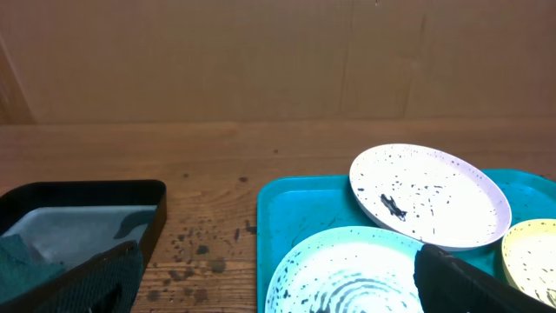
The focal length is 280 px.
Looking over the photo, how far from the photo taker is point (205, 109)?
60.8cm

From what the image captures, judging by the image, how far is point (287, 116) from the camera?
0.622m

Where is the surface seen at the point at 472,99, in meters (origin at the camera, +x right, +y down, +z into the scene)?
(0.428, -0.128, 0.618)

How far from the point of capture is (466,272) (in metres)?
0.071

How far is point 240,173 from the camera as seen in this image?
0.438 m

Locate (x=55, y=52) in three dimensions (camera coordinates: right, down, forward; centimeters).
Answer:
(-43.4, -20.3, 54.1)

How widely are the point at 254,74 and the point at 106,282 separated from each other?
1.765ft

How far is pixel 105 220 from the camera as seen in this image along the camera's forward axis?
33.6 centimetres

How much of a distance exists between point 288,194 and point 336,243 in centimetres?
10.9

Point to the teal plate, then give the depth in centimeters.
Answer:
[347,274], 27.3 centimeters

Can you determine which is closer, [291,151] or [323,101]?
[291,151]

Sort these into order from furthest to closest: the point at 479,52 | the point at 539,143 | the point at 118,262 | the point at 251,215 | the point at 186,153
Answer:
the point at 479,52
the point at 539,143
the point at 186,153
the point at 251,215
the point at 118,262

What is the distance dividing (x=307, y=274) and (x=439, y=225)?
0.564ft

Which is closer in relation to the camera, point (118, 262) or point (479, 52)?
point (118, 262)

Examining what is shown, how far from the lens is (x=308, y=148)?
0.508 m

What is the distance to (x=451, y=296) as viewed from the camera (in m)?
0.076

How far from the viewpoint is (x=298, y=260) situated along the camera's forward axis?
0.277m

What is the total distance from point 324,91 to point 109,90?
1.473ft
